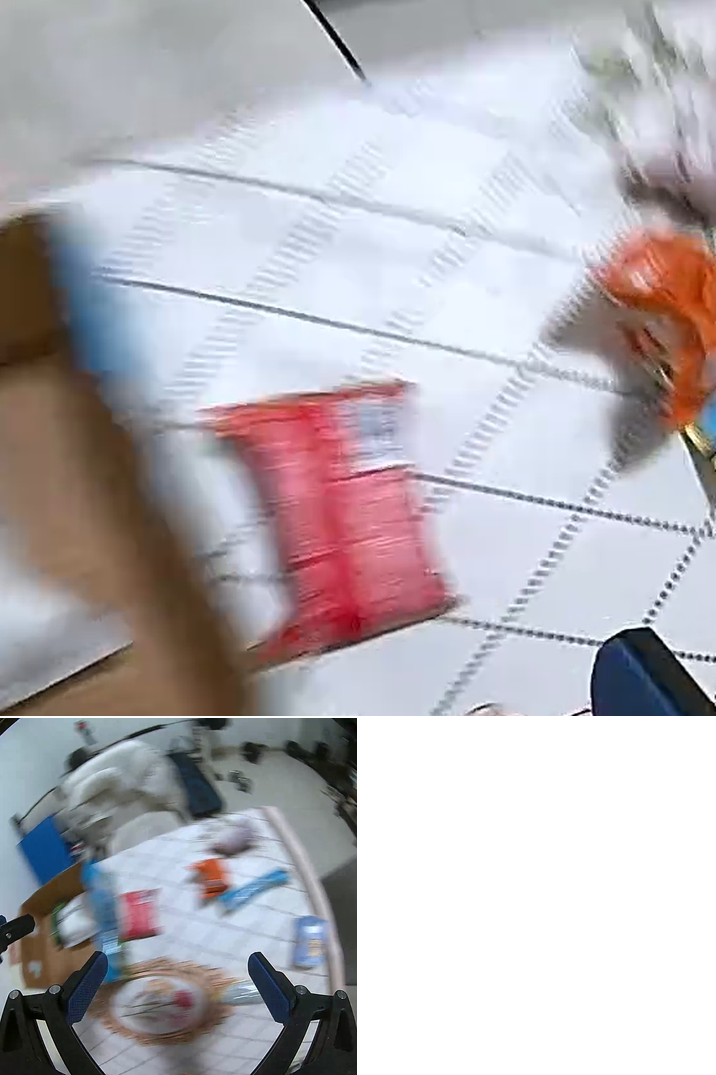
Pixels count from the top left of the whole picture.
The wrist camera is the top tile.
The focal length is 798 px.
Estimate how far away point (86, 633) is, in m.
0.278
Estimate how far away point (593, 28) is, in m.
0.360
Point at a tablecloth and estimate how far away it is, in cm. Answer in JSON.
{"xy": [519, 247], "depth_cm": 34.3}
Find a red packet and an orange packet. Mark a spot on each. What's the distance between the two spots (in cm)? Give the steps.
Red packet: pixel (344, 520), depth ≈ 29.6 cm
Orange packet: pixel (674, 312), depth ≈ 29.0 cm
Offset in the image plane ≈ 15.8 cm
Depth offset = 29.6 - 29.0 = 0.6 cm
Total distance = sqrt(offset in the image plane^2 + depth offset^2) = sqrt(15.8^2 + 0.6^2) = 15.8 cm
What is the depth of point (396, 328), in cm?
33.9
